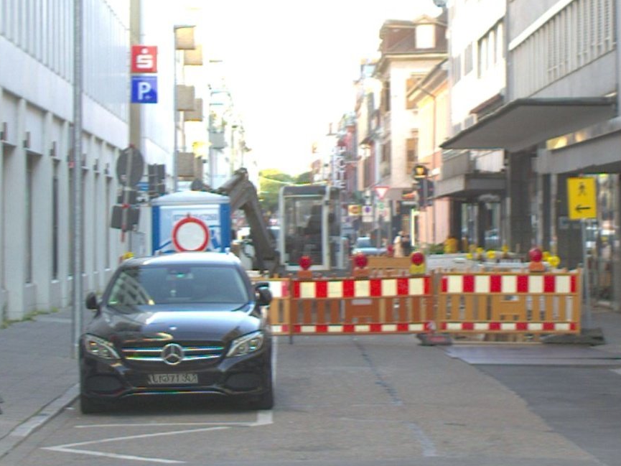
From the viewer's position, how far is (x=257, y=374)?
22.2 meters

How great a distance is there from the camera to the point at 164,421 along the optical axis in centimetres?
2145

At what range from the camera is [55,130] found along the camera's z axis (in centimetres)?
4624

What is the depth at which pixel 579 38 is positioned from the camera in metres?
61.5

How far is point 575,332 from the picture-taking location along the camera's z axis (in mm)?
36693

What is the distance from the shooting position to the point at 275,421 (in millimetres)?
21224

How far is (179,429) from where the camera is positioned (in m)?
20.5

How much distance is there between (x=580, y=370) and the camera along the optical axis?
30.0m

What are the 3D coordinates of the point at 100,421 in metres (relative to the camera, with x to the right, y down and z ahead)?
(-1.87, 1.66, 21.74)

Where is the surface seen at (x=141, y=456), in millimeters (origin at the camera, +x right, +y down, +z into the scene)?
(-1251, 1636, 18099)

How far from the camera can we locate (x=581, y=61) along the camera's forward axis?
201ft
